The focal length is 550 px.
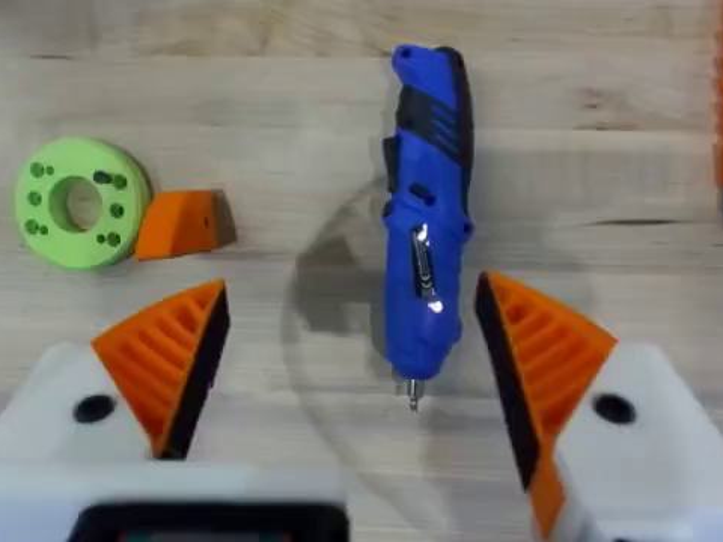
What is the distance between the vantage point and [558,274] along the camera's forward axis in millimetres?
368

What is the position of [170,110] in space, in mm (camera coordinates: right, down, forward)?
(-130, -109, 368)

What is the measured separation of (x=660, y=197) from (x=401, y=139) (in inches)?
6.82

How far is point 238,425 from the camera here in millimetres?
387

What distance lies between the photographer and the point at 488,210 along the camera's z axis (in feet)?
1.200

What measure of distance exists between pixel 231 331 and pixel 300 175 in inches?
4.65

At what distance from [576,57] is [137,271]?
0.324m

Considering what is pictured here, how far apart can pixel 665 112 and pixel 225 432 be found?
0.362m

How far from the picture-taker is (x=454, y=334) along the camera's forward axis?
0.338 meters

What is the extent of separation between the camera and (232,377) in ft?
1.260

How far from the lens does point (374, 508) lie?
0.389m

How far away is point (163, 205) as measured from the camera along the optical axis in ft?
1.022

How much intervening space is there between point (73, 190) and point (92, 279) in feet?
0.208

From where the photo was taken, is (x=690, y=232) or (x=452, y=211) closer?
(x=452, y=211)

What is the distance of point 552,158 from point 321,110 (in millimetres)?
154

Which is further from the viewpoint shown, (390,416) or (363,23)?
(390,416)

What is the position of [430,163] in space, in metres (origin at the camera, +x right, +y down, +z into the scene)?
(0.040, -0.064, 0.327)

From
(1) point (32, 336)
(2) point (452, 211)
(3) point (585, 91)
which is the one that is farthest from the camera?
(1) point (32, 336)

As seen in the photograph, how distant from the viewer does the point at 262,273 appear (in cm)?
37.6

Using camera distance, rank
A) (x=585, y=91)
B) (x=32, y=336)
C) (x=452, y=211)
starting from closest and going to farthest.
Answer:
1. (x=452, y=211)
2. (x=585, y=91)
3. (x=32, y=336)

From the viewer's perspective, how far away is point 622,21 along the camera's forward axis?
1.152 ft

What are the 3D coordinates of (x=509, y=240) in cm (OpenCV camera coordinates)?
(9.7, -2.1, 36.7)
